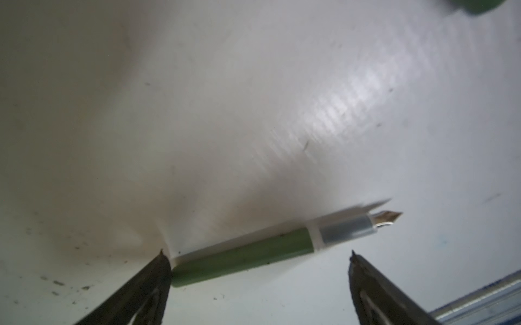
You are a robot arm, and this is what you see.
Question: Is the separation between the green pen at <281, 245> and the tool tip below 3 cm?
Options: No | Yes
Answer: Yes

